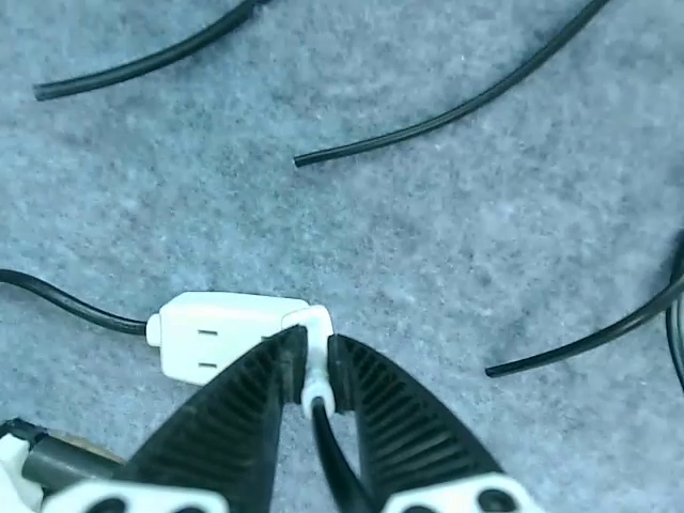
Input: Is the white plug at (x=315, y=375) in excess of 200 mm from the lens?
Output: No
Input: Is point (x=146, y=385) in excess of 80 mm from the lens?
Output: Yes
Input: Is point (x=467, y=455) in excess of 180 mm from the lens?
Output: No
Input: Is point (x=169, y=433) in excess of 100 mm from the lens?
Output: No
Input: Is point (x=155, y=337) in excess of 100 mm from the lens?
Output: Yes
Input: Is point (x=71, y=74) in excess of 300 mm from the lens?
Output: No
